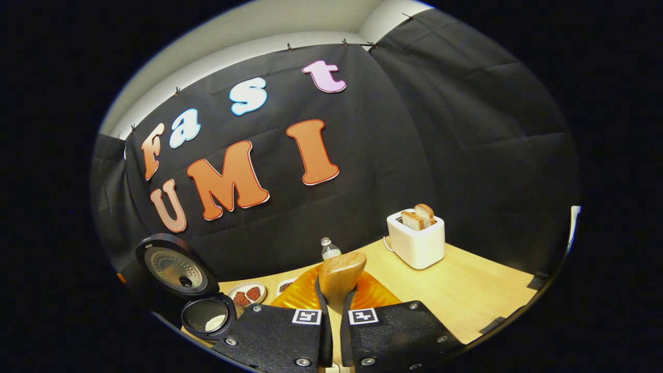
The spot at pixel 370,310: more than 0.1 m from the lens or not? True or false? False
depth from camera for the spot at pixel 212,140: 0.573 m
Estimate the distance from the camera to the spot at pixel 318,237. 0.717 m
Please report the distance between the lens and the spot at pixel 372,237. 0.760 m
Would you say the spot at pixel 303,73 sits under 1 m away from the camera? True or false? True
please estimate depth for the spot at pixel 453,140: 0.560 m
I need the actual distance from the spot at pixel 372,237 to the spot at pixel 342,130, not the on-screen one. 0.584 m
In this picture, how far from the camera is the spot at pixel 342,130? 0.683 m
